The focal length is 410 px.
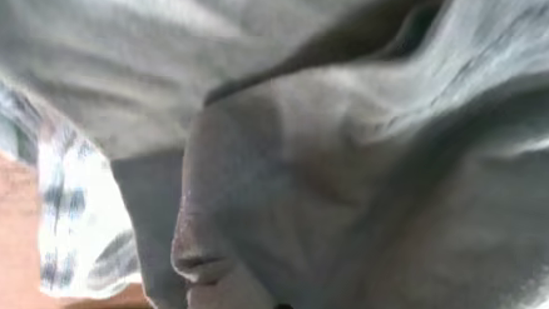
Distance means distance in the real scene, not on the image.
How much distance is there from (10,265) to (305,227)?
0.550 ft

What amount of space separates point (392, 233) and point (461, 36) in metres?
0.066

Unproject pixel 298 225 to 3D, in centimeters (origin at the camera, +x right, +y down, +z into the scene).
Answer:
(0.8, 2.4, 13.4)

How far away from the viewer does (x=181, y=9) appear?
0.319 feet

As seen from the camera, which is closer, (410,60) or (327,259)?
(410,60)

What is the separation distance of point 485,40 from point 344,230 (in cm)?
7.0

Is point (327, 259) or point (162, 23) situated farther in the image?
point (327, 259)

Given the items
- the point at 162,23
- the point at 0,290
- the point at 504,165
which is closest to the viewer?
the point at 162,23

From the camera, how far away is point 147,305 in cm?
28.0

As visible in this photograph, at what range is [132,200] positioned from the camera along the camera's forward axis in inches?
5.15

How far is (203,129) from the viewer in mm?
119

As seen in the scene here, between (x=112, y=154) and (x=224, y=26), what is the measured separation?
0.176 ft

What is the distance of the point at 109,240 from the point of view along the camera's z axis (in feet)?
0.518

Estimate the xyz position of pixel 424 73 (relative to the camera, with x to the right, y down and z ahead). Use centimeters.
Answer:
(4.1, -2.2, 11.2)

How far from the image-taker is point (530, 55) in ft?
0.384

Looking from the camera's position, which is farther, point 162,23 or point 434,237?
point 434,237

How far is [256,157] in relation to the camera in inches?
4.91

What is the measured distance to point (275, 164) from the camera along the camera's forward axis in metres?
0.128

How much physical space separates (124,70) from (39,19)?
2.2 cm

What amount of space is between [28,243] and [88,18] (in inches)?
5.44

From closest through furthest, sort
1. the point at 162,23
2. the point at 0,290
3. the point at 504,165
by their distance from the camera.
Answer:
the point at 162,23, the point at 504,165, the point at 0,290

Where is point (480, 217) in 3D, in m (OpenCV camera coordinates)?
(0.068, 0.021, 0.134)

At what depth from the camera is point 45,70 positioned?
0.101 meters
